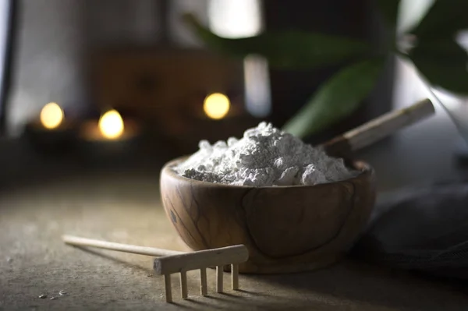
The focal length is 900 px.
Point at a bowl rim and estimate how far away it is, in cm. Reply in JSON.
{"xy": [355, 163], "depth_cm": 60.1}
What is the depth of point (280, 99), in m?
0.94
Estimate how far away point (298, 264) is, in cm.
55.3
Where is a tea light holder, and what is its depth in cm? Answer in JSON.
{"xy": [51, 130], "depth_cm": 86.0}
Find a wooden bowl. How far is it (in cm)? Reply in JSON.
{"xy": [271, 218], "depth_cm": 52.6}
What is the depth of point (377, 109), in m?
0.93
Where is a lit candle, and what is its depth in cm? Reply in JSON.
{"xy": [108, 134], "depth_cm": 85.1}
